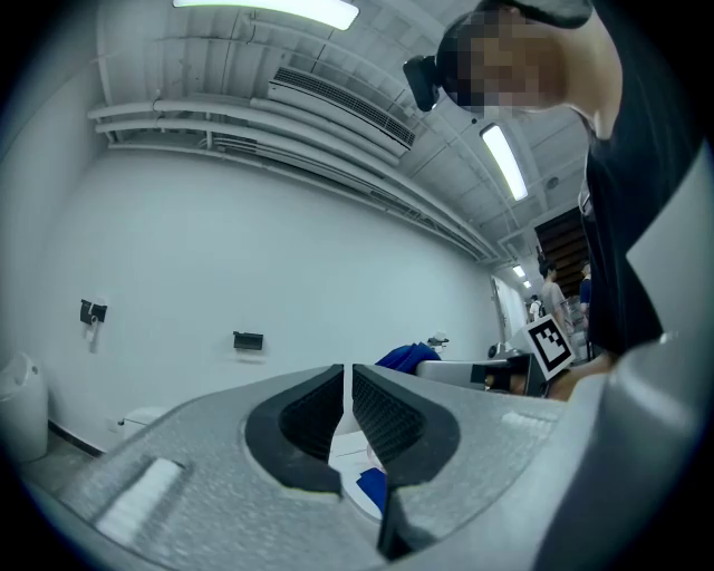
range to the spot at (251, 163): 117.2cm.
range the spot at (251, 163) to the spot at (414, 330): 219.9cm.
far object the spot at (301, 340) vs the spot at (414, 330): The spot at (414, 330).
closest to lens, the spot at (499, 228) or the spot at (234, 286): The spot at (234, 286).
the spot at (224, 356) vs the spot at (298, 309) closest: The spot at (224, 356).
